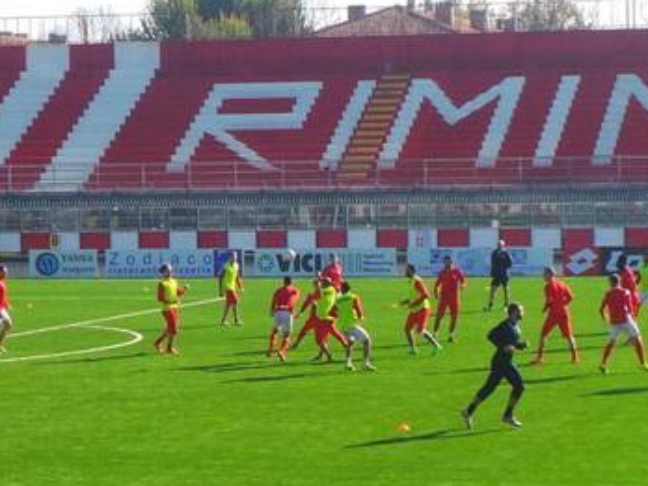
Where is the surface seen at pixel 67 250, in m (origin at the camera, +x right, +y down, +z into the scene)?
(-9.74, 0.28, 69.82)

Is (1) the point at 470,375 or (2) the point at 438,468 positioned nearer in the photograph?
(2) the point at 438,468

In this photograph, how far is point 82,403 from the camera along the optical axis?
31139mm

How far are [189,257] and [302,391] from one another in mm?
35786

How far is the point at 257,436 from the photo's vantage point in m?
26.7

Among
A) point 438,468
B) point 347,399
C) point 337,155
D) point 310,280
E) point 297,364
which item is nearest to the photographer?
point 438,468

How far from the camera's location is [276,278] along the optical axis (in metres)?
66.0

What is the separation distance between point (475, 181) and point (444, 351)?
38126mm

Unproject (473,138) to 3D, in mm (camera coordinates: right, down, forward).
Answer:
(6521, -4536, 79366)

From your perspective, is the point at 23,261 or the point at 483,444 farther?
the point at 23,261

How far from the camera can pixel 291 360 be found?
37.3 m

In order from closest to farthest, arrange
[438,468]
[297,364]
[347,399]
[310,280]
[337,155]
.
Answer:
[438,468], [347,399], [297,364], [310,280], [337,155]

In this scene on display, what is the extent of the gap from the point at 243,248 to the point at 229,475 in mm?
47388

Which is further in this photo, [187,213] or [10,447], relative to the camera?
[187,213]

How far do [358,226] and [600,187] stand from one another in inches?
386

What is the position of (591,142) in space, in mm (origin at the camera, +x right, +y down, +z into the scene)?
(11332, -4263, 77257)

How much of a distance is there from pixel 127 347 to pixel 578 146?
39755 mm

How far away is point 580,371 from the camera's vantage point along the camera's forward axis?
34161 mm

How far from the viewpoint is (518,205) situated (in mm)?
68708

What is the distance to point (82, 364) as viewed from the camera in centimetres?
3764

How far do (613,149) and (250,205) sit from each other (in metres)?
15.7

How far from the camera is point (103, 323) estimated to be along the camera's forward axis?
4797cm

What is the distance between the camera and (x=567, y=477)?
2269 centimetres
